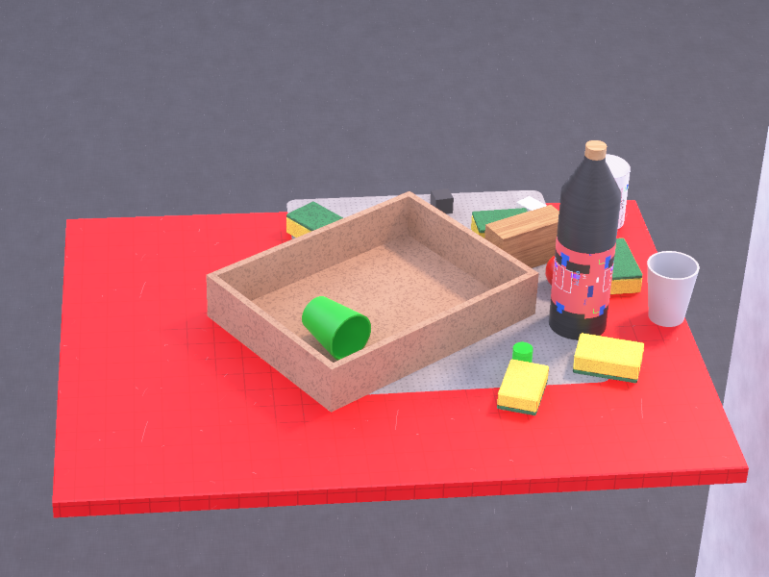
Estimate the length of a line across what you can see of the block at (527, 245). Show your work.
Actual size ≈ 8.6 cm
Edges: (519, 215), (534, 266)
Size in pixels = √((534 − 519)² + (266 − 215)²) = 53 px
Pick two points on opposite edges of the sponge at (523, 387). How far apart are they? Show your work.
Actual size ≈ 6.0 cm
Edges: (502, 383), (543, 391)
Size in pixels = √((543 − 502)² + (391 − 383)²) = 42 px
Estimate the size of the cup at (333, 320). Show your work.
Actual size ≈ 10.2 cm
Edges: (312, 299), (361, 348)
Size in pixels = √((361 − 312)² + (348 − 299)²) = 69 px
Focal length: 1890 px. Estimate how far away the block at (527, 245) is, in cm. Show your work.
Distance = focal length × actual size ÷ size in pixels = 1890 × 8.6 ÷ 53 = 306.7 cm
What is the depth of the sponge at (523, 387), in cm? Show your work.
Distance = focal length × actual size ÷ size in pixels = 1890 × 6.0 ÷ 42 = 270.0 cm
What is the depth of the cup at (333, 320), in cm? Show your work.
Distance = focal length × actual size ÷ size in pixels = 1890 × 10.2 ÷ 69 = 279.4 cm
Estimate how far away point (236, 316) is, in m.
2.793
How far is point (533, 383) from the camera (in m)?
2.700
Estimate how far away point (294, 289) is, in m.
2.924
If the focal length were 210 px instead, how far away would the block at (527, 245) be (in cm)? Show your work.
Distance = focal length × actual size ÷ size in pixels = 210 × 8.6 ÷ 53 = 34.1 cm
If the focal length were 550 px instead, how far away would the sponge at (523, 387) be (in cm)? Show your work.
Distance = focal length × actual size ÷ size in pixels = 550 × 6.0 ÷ 42 = 78.6 cm
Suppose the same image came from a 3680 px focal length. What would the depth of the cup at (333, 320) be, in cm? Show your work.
Distance = focal length × actual size ÷ size in pixels = 3680 × 10.2 ÷ 69 = 544.0 cm
